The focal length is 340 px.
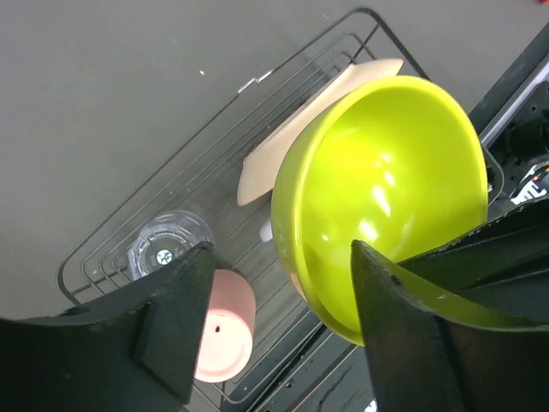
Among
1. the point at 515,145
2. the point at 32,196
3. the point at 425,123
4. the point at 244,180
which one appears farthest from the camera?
the point at 515,145

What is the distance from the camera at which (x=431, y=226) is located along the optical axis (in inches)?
6.96

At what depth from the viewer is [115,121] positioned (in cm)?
40.3

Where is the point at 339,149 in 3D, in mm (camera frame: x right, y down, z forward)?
(32, -30, 176)

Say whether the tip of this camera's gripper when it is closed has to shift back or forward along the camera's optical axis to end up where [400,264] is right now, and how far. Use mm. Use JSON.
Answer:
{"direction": "forward", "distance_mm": 23}

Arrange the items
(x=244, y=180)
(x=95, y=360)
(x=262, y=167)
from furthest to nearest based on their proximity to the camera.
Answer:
(x=244, y=180), (x=262, y=167), (x=95, y=360)

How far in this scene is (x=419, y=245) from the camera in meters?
0.179

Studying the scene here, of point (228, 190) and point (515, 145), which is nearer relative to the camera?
point (228, 190)

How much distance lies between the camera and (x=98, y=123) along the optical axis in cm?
39.9

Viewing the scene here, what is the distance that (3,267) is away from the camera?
0.382 meters

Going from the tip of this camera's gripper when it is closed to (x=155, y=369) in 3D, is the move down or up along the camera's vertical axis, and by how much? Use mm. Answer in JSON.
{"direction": "down", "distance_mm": 23}

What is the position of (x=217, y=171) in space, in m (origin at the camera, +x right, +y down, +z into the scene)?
(-0.077, -0.044, 0.422)

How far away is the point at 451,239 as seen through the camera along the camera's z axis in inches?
6.66

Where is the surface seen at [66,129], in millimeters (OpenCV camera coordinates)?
(-252, -92, 394)

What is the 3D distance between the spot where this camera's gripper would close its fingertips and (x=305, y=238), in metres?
0.027

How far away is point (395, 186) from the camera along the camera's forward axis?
18.4 cm

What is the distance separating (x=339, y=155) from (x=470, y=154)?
2.44 inches

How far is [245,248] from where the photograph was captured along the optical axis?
0.426 meters

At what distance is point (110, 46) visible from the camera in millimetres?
402

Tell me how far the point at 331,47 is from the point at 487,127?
0.830 ft

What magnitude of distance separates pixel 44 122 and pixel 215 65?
214 mm

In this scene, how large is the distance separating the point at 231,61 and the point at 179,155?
0.137 metres

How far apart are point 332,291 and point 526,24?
1.865ft

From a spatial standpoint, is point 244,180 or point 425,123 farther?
point 244,180

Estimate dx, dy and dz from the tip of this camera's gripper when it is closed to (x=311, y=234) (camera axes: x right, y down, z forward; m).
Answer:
(0.016, -0.005, 0.026)

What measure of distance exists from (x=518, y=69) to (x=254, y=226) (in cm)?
45.4

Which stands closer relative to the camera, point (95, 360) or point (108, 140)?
point (95, 360)
